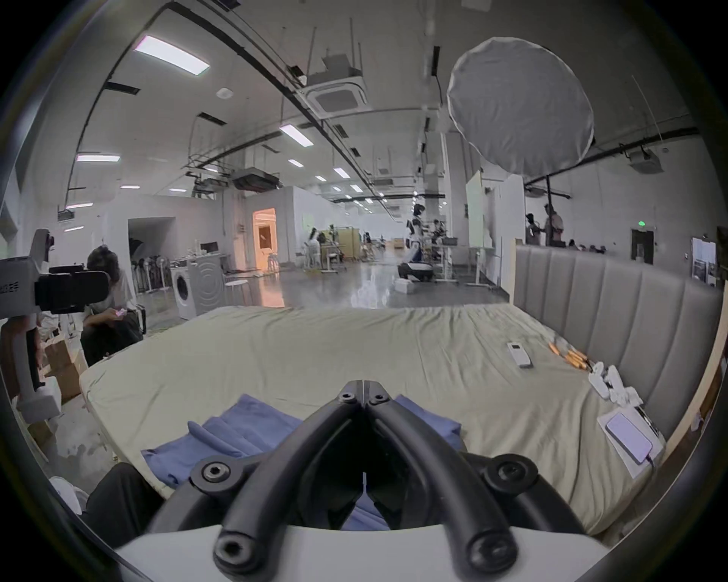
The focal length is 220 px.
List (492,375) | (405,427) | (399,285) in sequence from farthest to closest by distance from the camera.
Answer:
1. (399,285)
2. (492,375)
3. (405,427)

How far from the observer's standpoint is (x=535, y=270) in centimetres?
80.6

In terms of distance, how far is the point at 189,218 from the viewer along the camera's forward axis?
5.441 metres

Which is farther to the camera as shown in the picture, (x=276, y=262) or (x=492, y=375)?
(x=276, y=262)

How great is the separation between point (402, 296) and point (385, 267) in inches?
115.08

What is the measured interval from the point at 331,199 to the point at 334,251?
2363mm

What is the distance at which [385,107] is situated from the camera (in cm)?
495.7

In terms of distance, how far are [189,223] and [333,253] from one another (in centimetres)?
521.3

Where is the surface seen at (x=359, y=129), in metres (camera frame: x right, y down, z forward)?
(-0.162, -5.744, 6.223)

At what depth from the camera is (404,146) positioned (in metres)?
6.648

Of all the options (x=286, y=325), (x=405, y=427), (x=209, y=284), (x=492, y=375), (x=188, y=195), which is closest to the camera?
(x=405, y=427)

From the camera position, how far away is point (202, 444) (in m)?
0.284

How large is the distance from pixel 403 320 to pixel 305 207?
7.429 m

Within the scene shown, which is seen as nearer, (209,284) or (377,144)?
(209,284)

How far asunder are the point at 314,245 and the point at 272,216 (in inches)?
84.17

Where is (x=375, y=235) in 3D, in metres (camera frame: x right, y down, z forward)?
(0.418, -1.984, 7.493)

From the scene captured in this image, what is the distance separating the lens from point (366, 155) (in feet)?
23.423

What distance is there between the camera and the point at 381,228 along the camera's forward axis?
740.0 centimetres

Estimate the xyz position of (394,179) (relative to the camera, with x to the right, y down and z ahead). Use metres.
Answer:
(1.106, -4.132, 7.227)

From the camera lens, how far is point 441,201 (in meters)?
6.805

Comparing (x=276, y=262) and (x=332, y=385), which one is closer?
(x=332, y=385)

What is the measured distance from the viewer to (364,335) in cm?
85.3

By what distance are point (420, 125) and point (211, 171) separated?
7.148 metres
